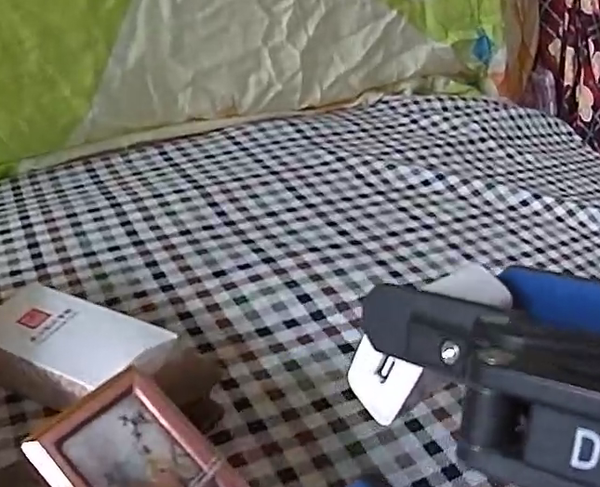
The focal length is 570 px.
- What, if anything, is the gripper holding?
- Nothing that can be clearly seen.
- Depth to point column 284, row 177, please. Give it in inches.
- about 15.1 in
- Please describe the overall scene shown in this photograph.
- The photograph shows a surface covered with checkered fabric, with green and pale material behind it and a dark red patterned fabric at the upper right. A white box with a red mark and a pinkish, metallic-framed item lie at the lower left. Part of a black mechanical device, with white and blue parts near it, extends in from the lower right.
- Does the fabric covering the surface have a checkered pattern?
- Yes, it does.
